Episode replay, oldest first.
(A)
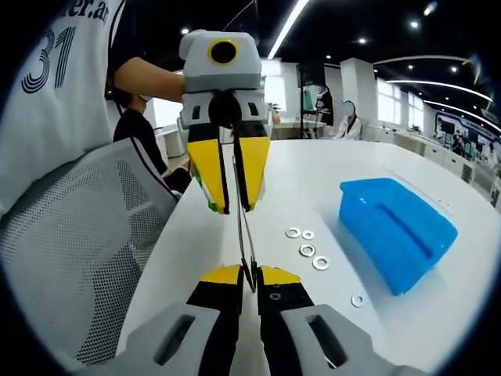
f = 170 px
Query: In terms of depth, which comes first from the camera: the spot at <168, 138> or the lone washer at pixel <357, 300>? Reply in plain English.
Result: Of the spot at <168, 138> and the lone washer at pixel <357, 300>, the shallower in depth is the lone washer at pixel <357, 300>.
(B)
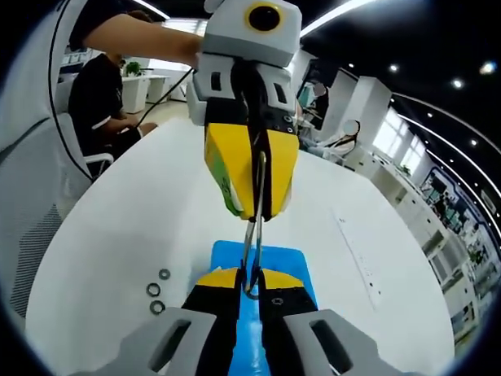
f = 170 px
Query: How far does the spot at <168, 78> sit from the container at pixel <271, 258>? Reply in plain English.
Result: The 3D distance between the container at pixel <271, 258> and the spot at <168, 78> comes to 446 centimeters.
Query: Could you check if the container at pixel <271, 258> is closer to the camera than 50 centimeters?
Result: yes
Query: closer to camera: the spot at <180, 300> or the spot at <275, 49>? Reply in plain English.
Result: In this photo, of the spot at <180, 300> and the spot at <275, 49>, the one closer to the camera is the spot at <275, 49>.
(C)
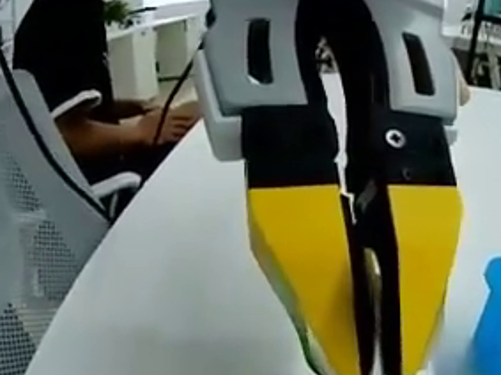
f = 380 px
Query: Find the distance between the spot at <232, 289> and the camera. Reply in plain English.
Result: By my estimate, the spot at <232, 289> is 23 centimeters from the camera.
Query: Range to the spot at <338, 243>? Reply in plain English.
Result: The range from the camera to the spot at <338, 243> is 8 centimeters.
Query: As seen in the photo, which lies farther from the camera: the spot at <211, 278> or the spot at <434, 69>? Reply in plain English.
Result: From the camera's viewpoint, the farther of the spot at <211, 278> and the spot at <434, 69> is the spot at <211, 278>.
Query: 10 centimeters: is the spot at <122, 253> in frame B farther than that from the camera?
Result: yes
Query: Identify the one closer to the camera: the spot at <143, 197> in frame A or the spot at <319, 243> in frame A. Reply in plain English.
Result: Of the spot at <319, 243> in frame A and the spot at <143, 197> in frame A, the one nearer the lens is the spot at <319, 243> in frame A.
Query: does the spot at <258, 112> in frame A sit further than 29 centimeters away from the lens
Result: no
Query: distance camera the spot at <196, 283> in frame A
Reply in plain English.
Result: The distance between the lens and the spot at <196, 283> in frame A is 15 centimeters.
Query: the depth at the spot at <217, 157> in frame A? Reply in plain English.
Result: The spot at <217, 157> in frame A lies at roughly 9 centimeters from the camera.
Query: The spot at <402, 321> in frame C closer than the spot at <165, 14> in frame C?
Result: yes
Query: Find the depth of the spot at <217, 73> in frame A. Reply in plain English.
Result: The spot at <217, 73> in frame A appears at a camera distance of 12 centimeters.
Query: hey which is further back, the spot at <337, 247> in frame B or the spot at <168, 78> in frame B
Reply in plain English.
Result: In terms of distance to the camera, between the spot at <337, 247> in frame B and the spot at <168, 78> in frame B the larger belongs to the spot at <168, 78> in frame B.
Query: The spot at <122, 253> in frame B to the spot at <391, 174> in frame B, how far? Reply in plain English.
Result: The Euclidean distance from the spot at <122, 253> in frame B to the spot at <391, 174> in frame B measures 322 centimeters.
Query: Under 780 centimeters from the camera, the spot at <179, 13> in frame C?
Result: yes
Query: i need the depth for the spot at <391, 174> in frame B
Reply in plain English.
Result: Along the camera's viewing axis, the spot at <391, 174> in frame B is 216 centimeters out.
